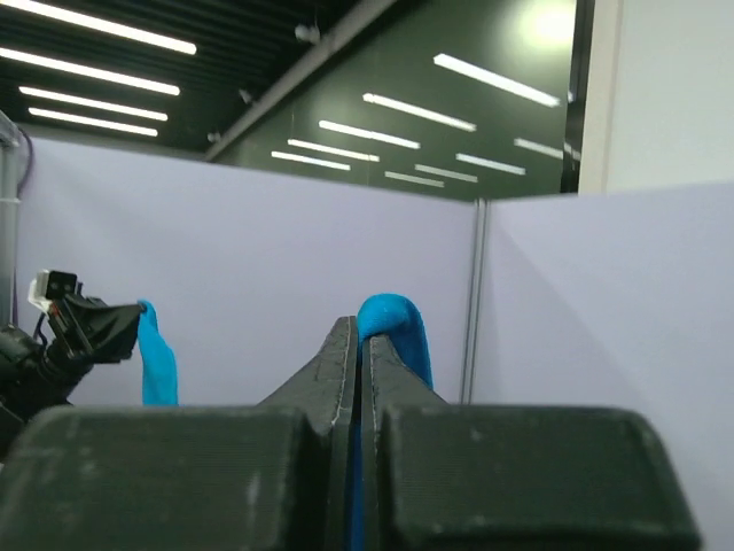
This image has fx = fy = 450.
> For this photo, is the spot at column 599, row 261 or the spot at column 699, row 349 closer to the camera?
spot at column 699, row 349
> distance from camera to the spot at column 272, row 362? Measure in centimeters. Digits only.
100.7
> What depth would a depth sensor at the camera report for the spot at column 95, row 332? Measure in centimeters. Digits only.
55.2
> Can you tell how far the spot at column 630, row 152 is from the camera? Measure in centimeters. Digits only.
143.6
